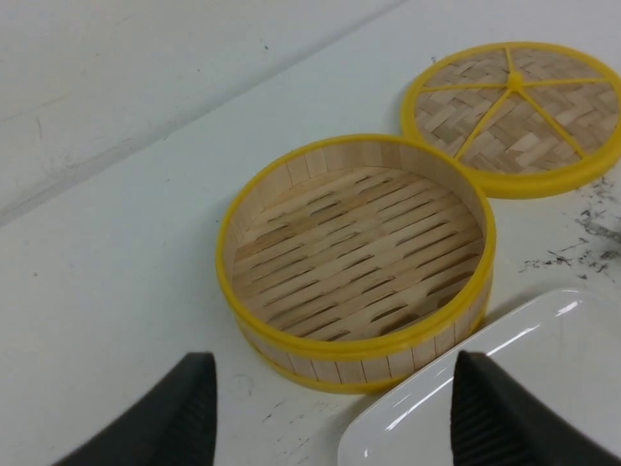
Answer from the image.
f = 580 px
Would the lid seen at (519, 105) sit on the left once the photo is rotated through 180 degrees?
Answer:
yes
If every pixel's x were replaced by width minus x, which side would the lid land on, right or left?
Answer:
left
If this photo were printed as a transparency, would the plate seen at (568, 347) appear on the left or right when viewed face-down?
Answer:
left
